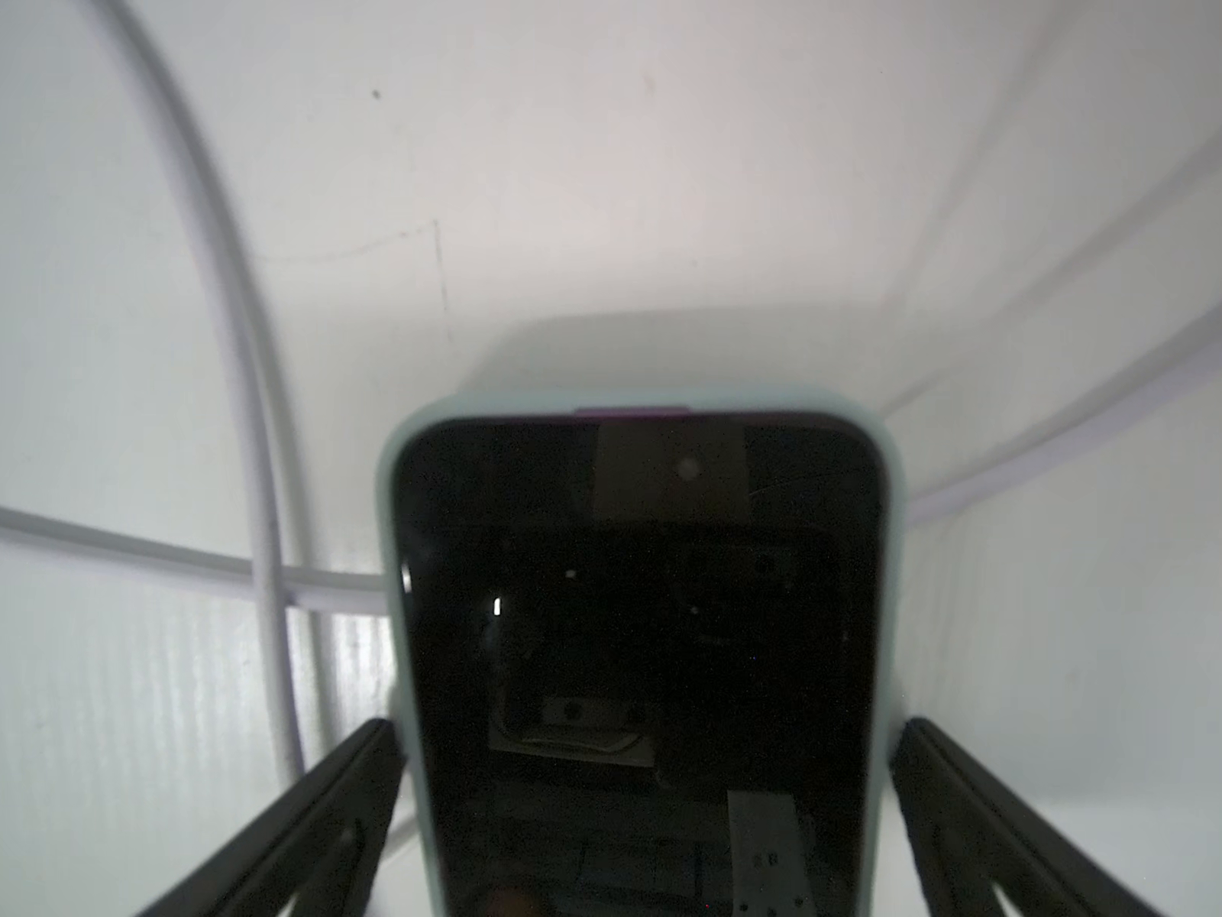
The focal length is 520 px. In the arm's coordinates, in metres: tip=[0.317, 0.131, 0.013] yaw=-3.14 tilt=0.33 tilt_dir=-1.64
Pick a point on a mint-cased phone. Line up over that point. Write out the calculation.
Mint-cased phone: pixel (638, 636)
Going straight down, the gripper lands at: (648, 744)
Error right in the picture ~ -0.003 m
Error up in the picture ~ 0.025 m
Picture right, in the arm's axes = (cos(yaw), sin(yaw)) = (cos(-3.14), sin(-3.14)) = (-1.000, -0.002)
Picture up, in the arm's axes = (-sin(yaw), cos(yaw)) = (0.002, -1.000)
Move = error right * picture right + error up * picture up = -0.003 * (-1.000, -0.002) + 0.025 * (0.002, -1.000) = (0.003, -0.025) m
New position = tip + move = (0.317, 0.131) + (0.003, -0.025) = (0.320, 0.106) m
Length of the move = sqrt(0.003**2 + (-0.025)**2) = 0.025 m
Lined up before moving (within 0.02 m)? 0.025 >= 0.02, so no
